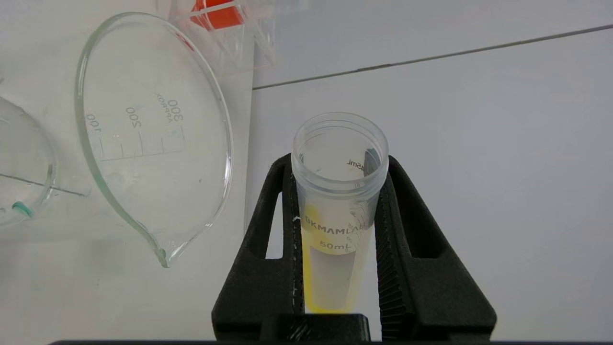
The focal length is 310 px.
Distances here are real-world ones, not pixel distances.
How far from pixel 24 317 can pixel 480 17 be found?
0.508m

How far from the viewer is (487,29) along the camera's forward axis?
1.266 feet

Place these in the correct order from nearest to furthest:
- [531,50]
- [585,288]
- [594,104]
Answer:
[585,288], [594,104], [531,50]

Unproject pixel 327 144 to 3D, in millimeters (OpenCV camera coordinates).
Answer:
(7, -12, 122)

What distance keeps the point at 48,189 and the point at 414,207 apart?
18.2 cm

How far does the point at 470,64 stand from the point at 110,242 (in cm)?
41.3

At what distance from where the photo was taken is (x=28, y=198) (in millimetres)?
153

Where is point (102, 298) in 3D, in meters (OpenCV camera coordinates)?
(-0.126, 0.075, 0.189)

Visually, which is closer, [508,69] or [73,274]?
[73,274]

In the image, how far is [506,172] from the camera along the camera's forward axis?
333 mm

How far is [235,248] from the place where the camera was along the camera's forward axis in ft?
1.170

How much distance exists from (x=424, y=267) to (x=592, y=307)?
1.046 feet

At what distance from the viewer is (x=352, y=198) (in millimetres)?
102

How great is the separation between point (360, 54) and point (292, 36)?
0.368ft

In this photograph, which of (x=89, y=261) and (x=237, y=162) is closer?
(x=89, y=261)

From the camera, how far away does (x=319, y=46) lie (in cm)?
44.9

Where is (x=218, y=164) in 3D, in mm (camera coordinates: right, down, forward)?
(-42, -6, 146)

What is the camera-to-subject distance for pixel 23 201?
0.494ft

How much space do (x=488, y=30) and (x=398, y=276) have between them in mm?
421

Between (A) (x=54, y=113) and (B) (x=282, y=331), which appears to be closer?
(B) (x=282, y=331)

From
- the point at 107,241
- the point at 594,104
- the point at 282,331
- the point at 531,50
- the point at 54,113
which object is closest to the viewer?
the point at 282,331

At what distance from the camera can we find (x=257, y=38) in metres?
0.297

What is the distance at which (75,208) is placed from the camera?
0.177 m
